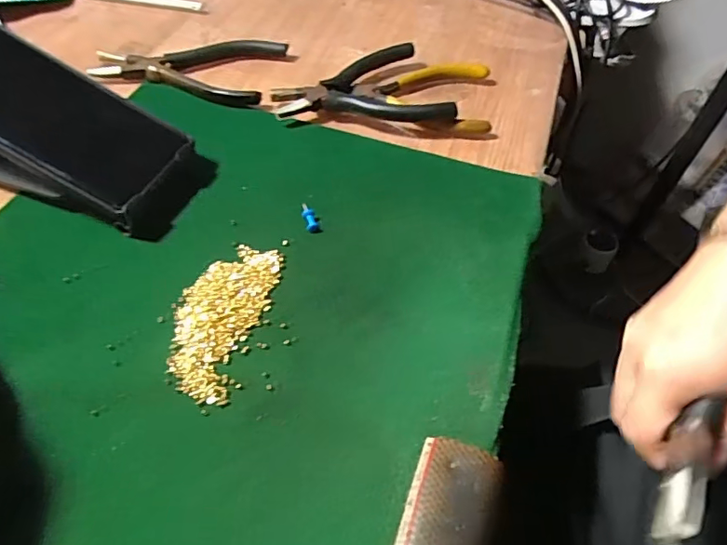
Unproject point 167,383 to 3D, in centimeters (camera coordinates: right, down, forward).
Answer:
(-9.6, 5.4, 25.6)

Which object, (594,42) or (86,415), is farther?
(594,42)

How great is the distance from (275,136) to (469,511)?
0.897 ft

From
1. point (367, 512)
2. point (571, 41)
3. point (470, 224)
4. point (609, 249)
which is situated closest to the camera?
point (367, 512)

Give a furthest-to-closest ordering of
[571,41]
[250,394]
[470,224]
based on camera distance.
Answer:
1. [571,41]
2. [470,224]
3. [250,394]

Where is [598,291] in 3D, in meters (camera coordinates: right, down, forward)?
(0.559, 0.045, 1.248)

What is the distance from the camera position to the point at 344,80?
0.396 meters

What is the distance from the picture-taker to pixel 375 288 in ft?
0.969

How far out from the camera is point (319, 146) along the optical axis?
374 mm

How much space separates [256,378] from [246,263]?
7.2 centimetres

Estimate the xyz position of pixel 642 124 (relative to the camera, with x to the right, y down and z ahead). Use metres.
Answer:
(0.643, -0.342, 1.207)

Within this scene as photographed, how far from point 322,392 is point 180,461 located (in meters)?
0.071

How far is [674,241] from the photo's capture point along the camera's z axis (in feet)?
3.983

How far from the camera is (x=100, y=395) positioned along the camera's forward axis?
0.251m

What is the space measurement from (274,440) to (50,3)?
18.13 inches

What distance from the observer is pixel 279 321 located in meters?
0.279

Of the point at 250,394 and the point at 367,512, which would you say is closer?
the point at 367,512

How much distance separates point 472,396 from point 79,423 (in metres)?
0.185

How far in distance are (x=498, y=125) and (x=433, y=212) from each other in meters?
0.110

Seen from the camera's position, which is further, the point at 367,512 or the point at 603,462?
the point at 603,462

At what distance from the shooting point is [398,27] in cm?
47.4

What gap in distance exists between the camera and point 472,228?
12.83 inches

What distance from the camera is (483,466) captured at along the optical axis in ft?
0.765
